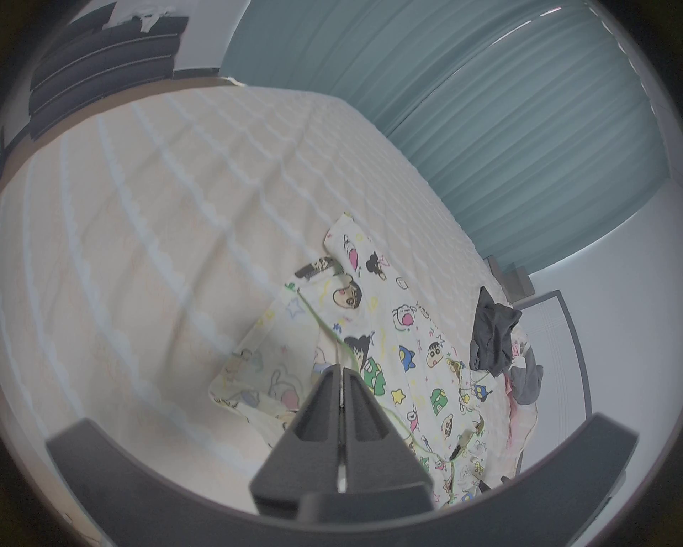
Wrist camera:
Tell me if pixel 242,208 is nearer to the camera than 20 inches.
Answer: yes
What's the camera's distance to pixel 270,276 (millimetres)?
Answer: 201
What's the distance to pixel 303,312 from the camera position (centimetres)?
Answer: 20.6
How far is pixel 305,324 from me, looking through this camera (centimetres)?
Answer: 20.0
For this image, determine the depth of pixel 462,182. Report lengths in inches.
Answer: 41.7
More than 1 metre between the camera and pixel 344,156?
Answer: no
